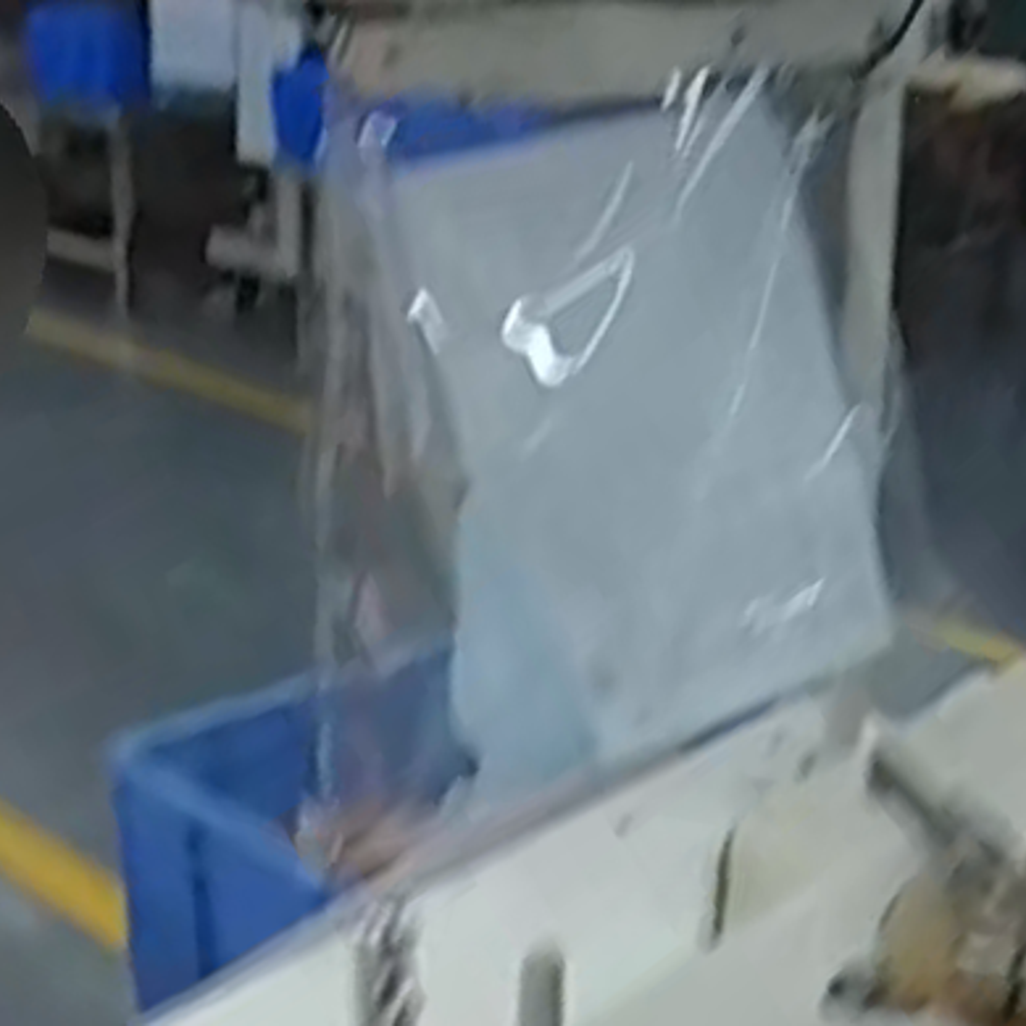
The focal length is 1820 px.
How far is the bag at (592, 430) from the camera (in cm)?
60.1
